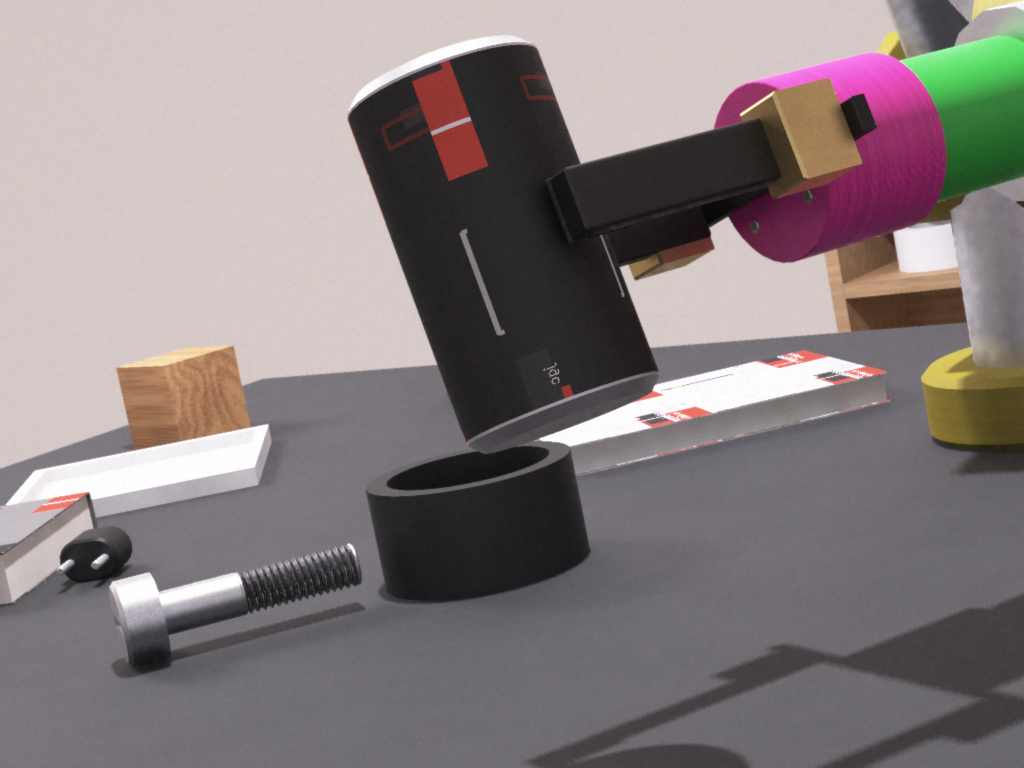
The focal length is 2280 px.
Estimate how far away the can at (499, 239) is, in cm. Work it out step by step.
True size ~ 12.6 cm
Edges: (429, 53), (570, 427)
Apparent size = sqrt((570 - 429)**2 + (427 - 53)**2) = 400 px
Depth = focal length * true size / apparent size = 2280 * 12.6 / 400 = 71.8 cm
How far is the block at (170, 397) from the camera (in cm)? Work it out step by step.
True size ~ 8.3 cm
Edges: (125, 407), (241, 383)
Apparent size = sqrt((241 - 125)**2 + (407 - 383)**2) = 118 px
Depth = focal length * true size / apparent size = 2280 * 8.3 / 118 = 160.4 cm
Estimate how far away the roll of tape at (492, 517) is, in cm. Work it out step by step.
True size ~ 9.3 cm
Edges: (376, 541), (580, 500)
Apparent size = sqrt((580 - 376)**2 + (541 - 500)**2) = 208 px
Depth = focal length * true size / apparent size = 2280 * 9.3 / 208 = 101.9 cm
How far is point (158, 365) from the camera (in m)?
1.573
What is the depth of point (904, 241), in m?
2.621
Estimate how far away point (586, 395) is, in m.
0.703
